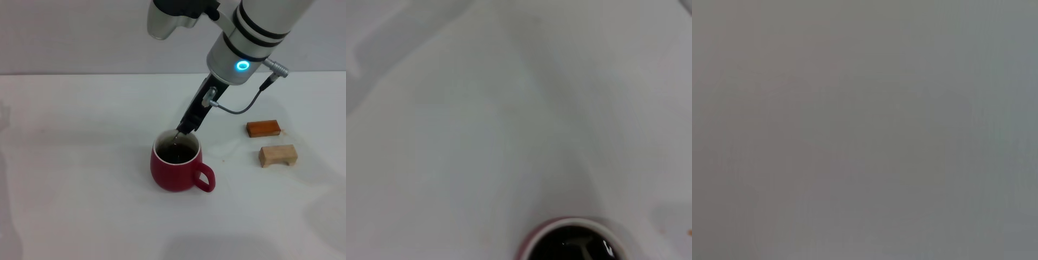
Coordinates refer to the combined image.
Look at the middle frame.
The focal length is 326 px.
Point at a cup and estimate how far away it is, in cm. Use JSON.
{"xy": [535, 238], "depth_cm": 30.5}
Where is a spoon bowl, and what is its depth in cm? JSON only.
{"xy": [582, 250], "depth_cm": 29.3}
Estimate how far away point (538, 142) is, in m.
0.345
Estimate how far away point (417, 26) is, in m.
0.399
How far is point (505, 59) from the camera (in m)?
0.383
